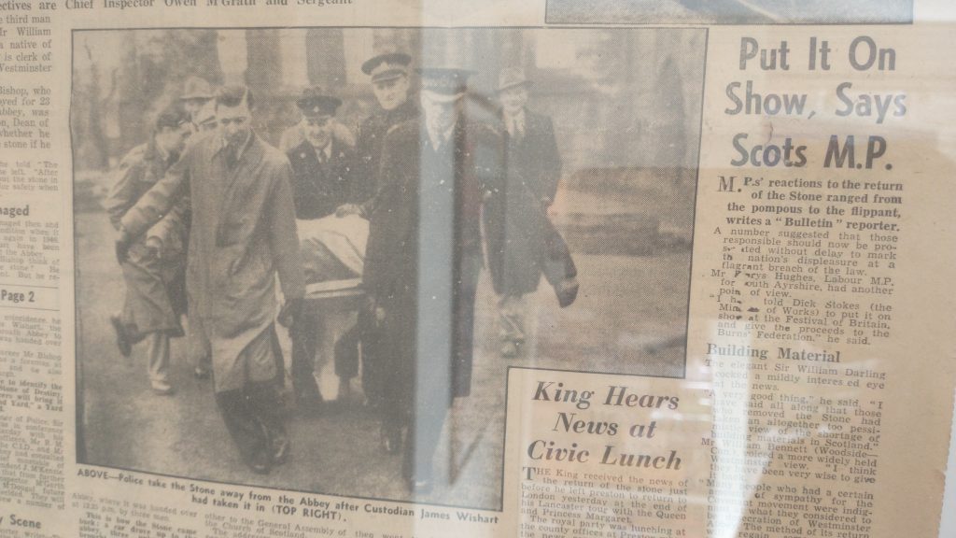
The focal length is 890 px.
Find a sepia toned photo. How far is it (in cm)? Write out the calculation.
Location: (367, 243)
Endpoints: (80, 301), (692, 176)
Size in pixels = √((692 − 80)² + (301 − 176)²) = 625 px
Physical size ≈ 16.3 cm
Depth = focal length × physical size ÷ size in pixels = 890 × 16.3 ÷ 625 = 23.2 cm
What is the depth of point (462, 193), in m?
0.224
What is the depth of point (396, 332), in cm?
23.0
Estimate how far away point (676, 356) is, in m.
0.219
